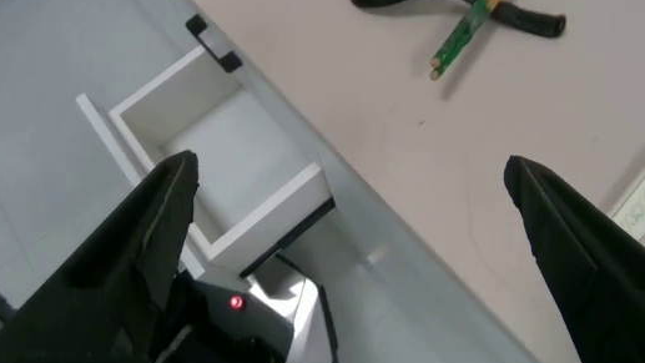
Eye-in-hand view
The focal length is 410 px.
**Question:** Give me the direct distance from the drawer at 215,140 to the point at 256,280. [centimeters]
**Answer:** 29.7 cm

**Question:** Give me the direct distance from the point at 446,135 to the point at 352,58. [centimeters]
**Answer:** 10.3 cm

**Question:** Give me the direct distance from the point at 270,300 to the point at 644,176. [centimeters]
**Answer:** 68.3 cm

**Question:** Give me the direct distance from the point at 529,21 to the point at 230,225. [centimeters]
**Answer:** 57.0 cm

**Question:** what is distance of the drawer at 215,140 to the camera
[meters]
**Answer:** 0.797 m

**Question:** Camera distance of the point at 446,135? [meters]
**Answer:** 0.311 m

